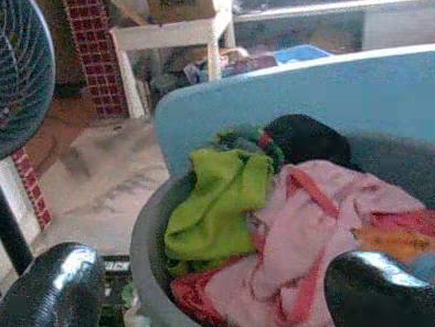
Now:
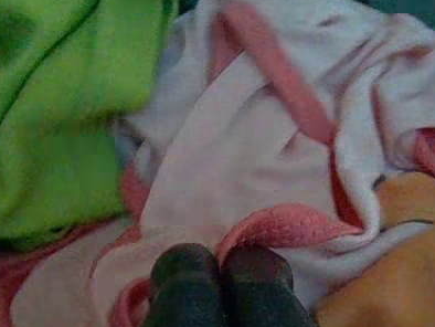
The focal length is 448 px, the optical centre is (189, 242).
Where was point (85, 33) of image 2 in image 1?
[238, 181]
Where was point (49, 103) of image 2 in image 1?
[226, 206]
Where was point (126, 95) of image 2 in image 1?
[255, 204]
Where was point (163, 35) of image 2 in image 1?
[268, 183]
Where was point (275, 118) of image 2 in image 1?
[314, 210]
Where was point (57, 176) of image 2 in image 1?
[226, 235]
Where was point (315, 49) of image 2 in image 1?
[330, 186]
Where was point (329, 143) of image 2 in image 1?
[336, 217]
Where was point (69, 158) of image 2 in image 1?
[231, 228]
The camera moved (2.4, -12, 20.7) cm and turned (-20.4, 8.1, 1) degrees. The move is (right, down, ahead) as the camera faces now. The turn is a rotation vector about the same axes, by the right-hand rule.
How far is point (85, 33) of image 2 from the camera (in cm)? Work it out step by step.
In image 1: (238, 181)
Lens distortion: small
Without the rotation = (238, 181) rotated by (20.4, -8.1, -1) degrees = (173, 2)
Shift in x = 173 - 85 = 88 px
Pixels from centre = 173 - 189 = -16 px
Depth = (focal length * move right - pixels from centre * move ahead) / shift = (448 * 2.4 - (-16) * 20.7) / 88 = (1075.2 - (-331.2)) / 88 = 1406.4 / 88 = 16.0 cm
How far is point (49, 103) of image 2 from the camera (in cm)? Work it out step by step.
In image 1: (226, 206)
Lens distortion: small
Without the rotation = (226, 206) rotated by (20.4, -8.1, -1) degrees = (160, 33)
Shift in x = 160 - 49 = 111 px
Pixels from centre = 160 - 189 = -29 px
Depth = (focal length * move right - pixels from centre * move ahead) / shift = (448 * 2.4 - (-29) * 20.7) / 111 = (1075.2 - (-600.3)) / 111 = 1675.5 / 111 = 15.1 cm
